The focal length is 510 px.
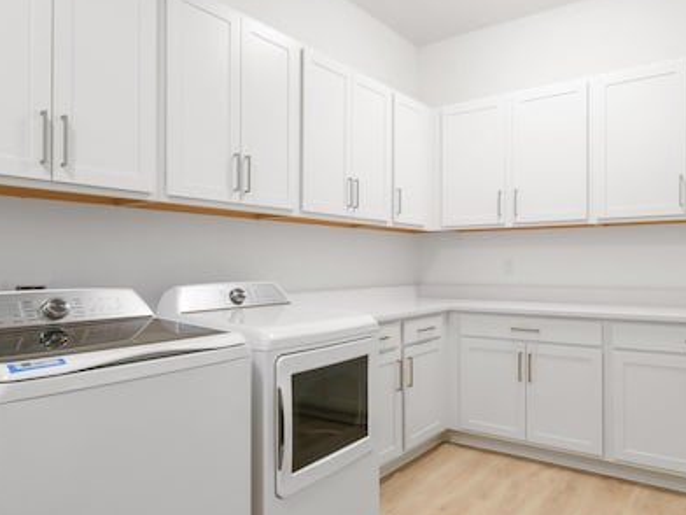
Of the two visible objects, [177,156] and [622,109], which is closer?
[177,156]

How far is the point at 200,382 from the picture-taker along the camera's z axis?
5.34ft

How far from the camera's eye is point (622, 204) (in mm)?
2923

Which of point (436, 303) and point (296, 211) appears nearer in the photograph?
point (296, 211)

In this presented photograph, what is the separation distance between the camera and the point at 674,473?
2515mm

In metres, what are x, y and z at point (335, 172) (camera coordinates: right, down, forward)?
(-0.03, -0.47, 2.86)

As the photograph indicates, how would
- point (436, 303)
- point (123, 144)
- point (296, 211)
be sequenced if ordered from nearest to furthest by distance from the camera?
point (123, 144)
point (296, 211)
point (436, 303)

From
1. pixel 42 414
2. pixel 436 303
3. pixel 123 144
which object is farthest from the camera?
pixel 436 303

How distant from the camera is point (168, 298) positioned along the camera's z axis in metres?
2.22

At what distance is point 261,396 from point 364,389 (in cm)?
58

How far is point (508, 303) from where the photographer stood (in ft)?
11.4

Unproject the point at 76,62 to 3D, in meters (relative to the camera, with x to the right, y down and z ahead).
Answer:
(-0.88, -0.65, 1.78)

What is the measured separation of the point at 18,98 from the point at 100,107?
9.6 inches

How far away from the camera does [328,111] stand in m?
2.81

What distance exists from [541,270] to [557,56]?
1.51 meters

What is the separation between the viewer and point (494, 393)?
313 centimetres

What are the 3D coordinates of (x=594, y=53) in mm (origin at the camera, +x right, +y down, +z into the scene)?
(1708, -1383, 3328)

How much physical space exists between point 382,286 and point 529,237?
113cm

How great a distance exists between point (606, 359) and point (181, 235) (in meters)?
2.35

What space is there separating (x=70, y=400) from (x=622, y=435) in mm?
2662

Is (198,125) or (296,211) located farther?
(296,211)

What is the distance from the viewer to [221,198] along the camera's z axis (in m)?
2.23

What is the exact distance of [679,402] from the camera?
8.21 ft
